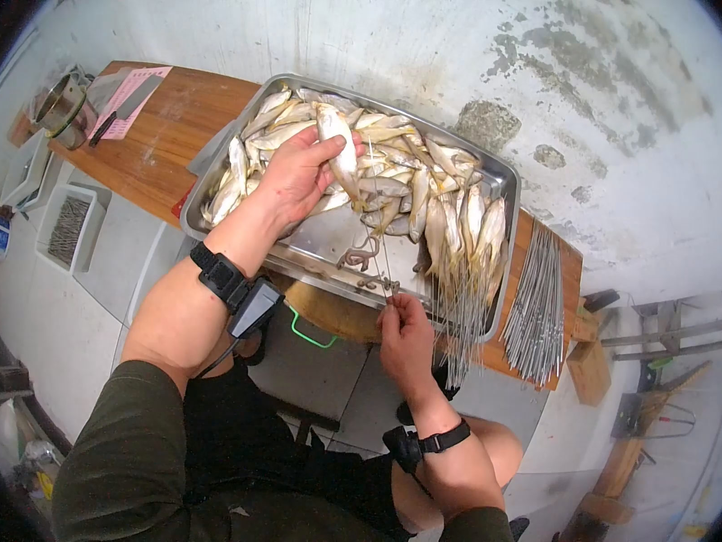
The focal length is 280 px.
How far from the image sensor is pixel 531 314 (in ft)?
1.910

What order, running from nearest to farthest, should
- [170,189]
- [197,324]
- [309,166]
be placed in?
1. [197,324]
2. [309,166]
3. [170,189]

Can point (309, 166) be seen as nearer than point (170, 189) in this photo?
Yes

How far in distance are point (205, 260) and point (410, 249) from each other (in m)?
0.362

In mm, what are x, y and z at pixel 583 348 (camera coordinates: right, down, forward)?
(1030, 360, 943)

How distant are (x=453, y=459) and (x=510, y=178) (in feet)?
1.814

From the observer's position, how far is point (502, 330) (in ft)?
1.881

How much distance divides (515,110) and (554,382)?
2.231 feet

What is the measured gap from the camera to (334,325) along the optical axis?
45.7 cm

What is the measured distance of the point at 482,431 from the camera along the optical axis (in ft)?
1.196

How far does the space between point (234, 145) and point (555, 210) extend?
770 millimetres

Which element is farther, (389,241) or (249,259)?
(389,241)

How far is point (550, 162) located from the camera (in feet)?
1.526

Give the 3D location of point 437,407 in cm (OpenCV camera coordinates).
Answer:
(9.7, 17.5, 31.5)

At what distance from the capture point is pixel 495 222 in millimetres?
440

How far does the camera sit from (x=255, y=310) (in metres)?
0.274

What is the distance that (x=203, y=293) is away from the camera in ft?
0.809

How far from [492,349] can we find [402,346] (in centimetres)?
34.1

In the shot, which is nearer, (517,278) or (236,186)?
(236,186)

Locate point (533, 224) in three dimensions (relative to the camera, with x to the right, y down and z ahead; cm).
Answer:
(47.1, -13.0, 64.4)

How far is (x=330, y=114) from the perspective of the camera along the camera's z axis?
0.963ft

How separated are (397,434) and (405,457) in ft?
0.122

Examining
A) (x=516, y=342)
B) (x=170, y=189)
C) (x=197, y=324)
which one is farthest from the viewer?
(x=516, y=342)
